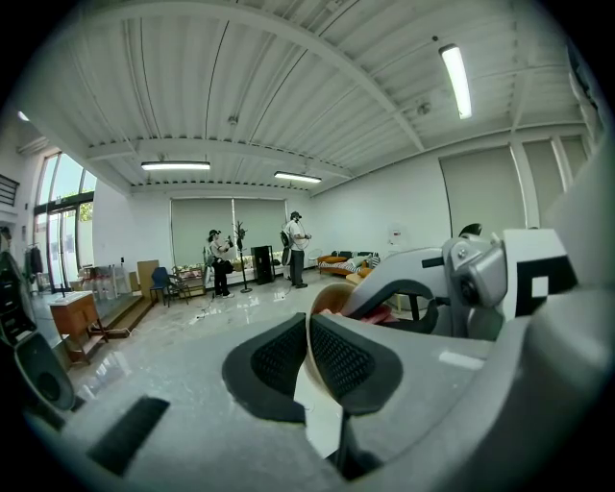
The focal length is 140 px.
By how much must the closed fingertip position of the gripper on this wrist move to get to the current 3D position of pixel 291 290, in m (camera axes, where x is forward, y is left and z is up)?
(3.191, 0.374, -1.107)

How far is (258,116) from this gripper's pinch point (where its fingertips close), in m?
2.437

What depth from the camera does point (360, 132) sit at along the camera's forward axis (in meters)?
2.102

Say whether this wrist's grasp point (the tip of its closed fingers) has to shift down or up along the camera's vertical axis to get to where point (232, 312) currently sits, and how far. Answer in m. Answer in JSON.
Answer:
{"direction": "down", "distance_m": 1.234}

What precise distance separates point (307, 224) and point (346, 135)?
344.5cm

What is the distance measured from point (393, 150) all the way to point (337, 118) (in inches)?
66.21

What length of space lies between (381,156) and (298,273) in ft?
11.384

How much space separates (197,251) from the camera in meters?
3.468

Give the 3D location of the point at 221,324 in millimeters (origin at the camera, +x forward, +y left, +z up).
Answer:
(1905, 1342, -1302)

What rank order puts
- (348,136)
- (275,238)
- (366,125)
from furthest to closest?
(275,238) > (348,136) > (366,125)

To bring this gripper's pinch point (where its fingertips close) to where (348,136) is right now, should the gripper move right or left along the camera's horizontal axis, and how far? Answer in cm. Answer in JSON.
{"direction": "right", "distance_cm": 73.9}

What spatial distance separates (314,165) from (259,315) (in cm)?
321.6

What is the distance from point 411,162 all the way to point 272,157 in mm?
2992

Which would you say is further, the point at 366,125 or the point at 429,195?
the point at 429,195

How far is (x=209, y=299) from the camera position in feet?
9.308

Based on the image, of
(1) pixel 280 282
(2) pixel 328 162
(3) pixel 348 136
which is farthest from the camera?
(1) pixel 280 282

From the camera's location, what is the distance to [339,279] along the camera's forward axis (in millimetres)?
3779

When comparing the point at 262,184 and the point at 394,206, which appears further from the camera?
the point at 262,184

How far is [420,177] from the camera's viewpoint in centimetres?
251.1

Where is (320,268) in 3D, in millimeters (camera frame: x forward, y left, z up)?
(4477, -414, -851)

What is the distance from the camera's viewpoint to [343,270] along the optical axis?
3.643 m

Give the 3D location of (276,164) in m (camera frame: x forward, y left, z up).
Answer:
(3.163, 0.730, 1.812)

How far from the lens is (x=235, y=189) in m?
3.939

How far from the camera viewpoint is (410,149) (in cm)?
237.6

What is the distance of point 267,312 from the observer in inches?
90.59

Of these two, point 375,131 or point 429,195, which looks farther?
point 429,195

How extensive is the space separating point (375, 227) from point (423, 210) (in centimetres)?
122.8
